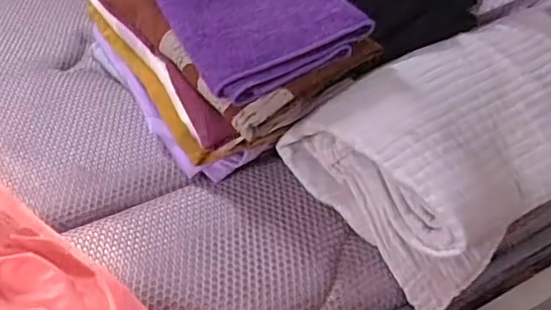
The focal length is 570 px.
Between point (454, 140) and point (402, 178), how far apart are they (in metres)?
0.06

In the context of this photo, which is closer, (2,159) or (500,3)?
(2,159)

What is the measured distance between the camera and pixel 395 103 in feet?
1.52

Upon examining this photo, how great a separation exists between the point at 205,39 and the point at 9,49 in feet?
0.96

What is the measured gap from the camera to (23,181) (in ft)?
1.56

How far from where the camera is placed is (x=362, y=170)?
1.586 feet

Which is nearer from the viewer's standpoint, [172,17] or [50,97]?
[172,17]

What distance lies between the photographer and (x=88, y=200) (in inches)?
18.83

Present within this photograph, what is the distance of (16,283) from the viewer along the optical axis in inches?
15.03

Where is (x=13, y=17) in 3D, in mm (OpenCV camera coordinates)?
(-312, -165, 645)

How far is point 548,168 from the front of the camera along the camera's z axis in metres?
0.49

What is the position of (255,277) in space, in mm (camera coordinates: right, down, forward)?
(-17, 95, 446)

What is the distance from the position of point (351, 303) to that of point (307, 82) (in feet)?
0.57

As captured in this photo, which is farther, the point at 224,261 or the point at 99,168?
the point at 99,168

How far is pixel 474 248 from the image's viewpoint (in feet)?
1.60

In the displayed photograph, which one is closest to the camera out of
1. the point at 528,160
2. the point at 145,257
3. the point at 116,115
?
the point at 145,257

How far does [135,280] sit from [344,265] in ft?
0.54

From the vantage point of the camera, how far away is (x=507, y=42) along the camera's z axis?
53.1 cm

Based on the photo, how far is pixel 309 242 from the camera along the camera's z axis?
479 millimetres

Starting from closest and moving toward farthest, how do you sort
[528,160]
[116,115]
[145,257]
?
[145,257] → [528,160] → [116,115]

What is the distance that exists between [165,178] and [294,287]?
0.493ft

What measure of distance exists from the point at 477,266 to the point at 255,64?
240 mm

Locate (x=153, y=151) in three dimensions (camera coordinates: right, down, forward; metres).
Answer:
(-0.114, -0.004, 0.523)
